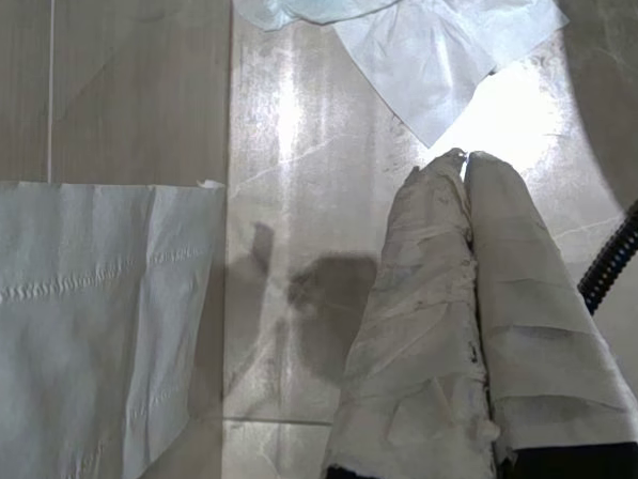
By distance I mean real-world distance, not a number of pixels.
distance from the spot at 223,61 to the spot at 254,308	21.5 cm.
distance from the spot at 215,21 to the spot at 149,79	14.5 cm.
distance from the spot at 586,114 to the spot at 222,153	31.5 cm.
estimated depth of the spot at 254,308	61.3 cm.
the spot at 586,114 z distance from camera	57.5 cm.
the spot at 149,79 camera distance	45.2 cm.
